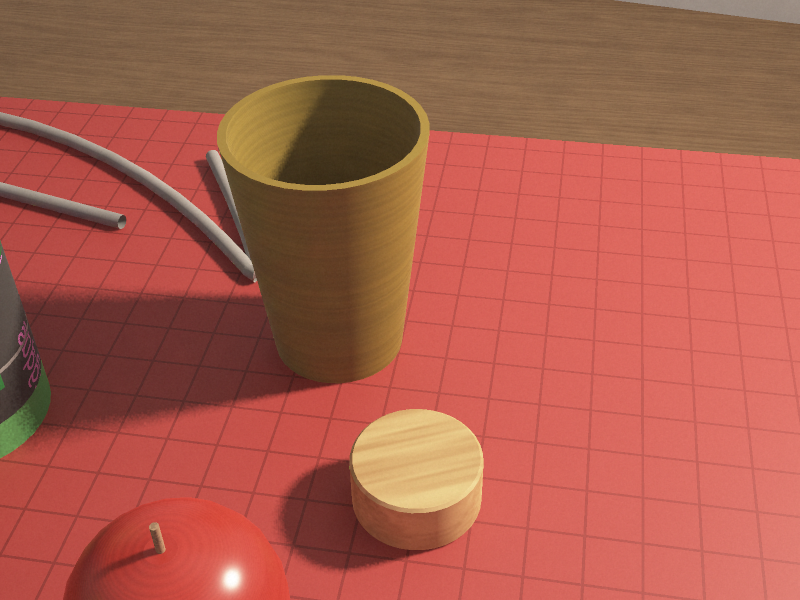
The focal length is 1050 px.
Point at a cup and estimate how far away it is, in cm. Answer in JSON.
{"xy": [329, 232], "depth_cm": 33.7}
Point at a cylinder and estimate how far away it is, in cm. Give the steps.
Position in the image: (416, 479)
Opposite edges: (416, 409), (416, 549)
Size in pixels = 549 - 409 = 140 px
Physical size ≈ 4.7 cm
Depth = focal length × physical size / size in pixels = 1050 × 4.7 / 140 = 35.2 cm
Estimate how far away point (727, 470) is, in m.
0.36
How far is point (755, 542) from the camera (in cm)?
33.9
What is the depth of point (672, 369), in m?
0.40
